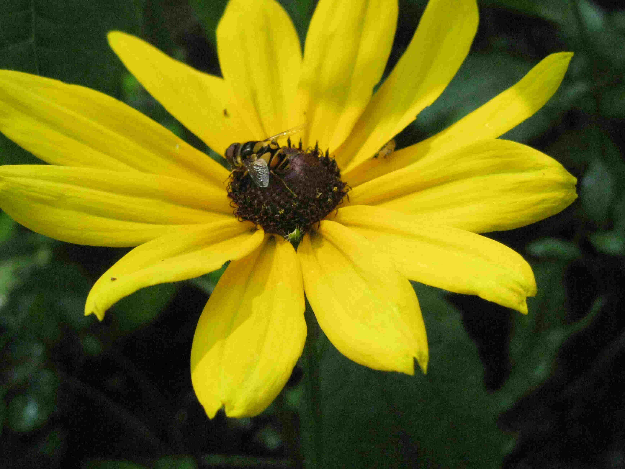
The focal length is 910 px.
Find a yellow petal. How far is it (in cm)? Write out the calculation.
Location: (475, 188)
Edge pixels: (350, 192), (575, 182)
Apparent span = √((575 − 350)² + (192 − 182)²) = 225 px
True span ≈ 2.8 cm
Distance = focal length × true span / apparent span = 910 × 2.8 / 225 = 11.3 cm
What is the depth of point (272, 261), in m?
0.114
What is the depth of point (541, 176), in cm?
10.9
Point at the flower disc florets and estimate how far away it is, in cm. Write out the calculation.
Location: (290, 192)
Edge pixels: (235, 208), (340, 177)
Apparent span = √((340 − 235)² + (208 − 177)²) = 109 px
True span ≈ 1.5 cm
Distance = focal length × true span / apparent span = 910 × 1.5 / 109 = 12.5 cm
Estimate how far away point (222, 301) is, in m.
0.108
